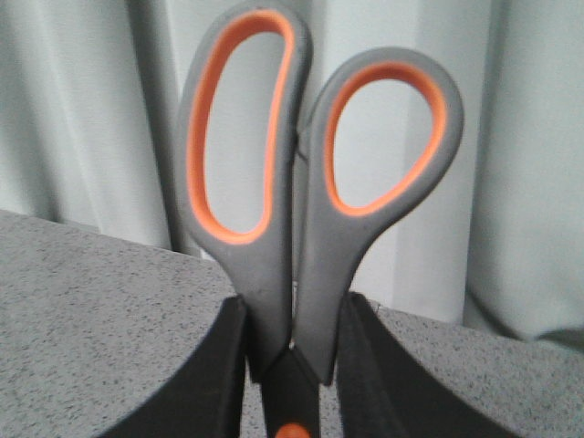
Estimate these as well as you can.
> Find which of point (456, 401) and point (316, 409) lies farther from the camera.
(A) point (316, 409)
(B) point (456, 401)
(A)
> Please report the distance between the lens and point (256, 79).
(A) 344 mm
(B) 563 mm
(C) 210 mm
(A)
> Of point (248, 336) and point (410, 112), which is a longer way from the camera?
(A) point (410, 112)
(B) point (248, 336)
(A)
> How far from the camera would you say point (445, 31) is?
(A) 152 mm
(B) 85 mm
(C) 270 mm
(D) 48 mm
(C)
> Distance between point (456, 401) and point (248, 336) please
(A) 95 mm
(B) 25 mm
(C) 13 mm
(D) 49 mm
(D)
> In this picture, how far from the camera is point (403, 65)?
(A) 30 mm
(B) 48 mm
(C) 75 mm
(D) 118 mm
(D)
